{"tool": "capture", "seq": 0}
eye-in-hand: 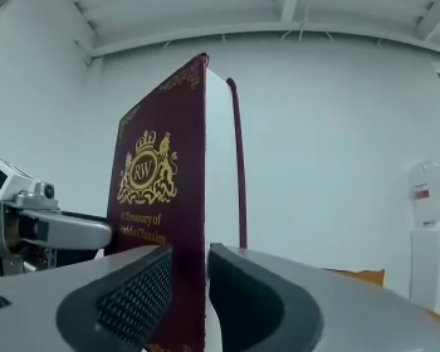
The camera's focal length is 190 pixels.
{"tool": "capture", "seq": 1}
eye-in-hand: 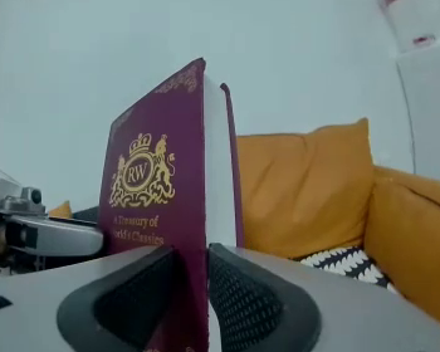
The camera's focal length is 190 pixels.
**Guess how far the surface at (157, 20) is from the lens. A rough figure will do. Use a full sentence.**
Measured from the camera, the surface at (157, 20) is 0.5m away.

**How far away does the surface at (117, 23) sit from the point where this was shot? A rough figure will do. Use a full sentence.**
By my estimate, the surface at (117, 23) is 0.5m from the camera.

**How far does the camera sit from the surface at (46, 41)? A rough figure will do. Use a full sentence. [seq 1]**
From where the picture was taken, the surface at (46, 41) is about 0.5m away.

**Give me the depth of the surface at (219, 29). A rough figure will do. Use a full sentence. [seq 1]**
From where the picture was taken, the surface at (219, 29) is about 0.6m away.

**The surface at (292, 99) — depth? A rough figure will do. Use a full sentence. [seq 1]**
Seen from the camera, the surface at (292, 99) lies at a depth of 0.6m.

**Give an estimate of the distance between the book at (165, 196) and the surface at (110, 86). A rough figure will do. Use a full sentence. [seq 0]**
As the crow flies, the book at (165, 196) to the surface at (110, 86) is 1.9m.

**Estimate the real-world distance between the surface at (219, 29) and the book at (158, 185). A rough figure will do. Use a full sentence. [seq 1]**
Measured in 3D, the distance from the surface at (219, 29) to the book at (158, 185) is 0.7m.

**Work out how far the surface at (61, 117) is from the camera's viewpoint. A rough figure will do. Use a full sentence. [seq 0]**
By my estimate, the surface at (61, 117) is 1.2m from the camera.

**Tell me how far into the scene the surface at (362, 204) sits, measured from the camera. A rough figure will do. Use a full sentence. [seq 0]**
The image puts the surface at (362, 204) at a depth of 1.3m.

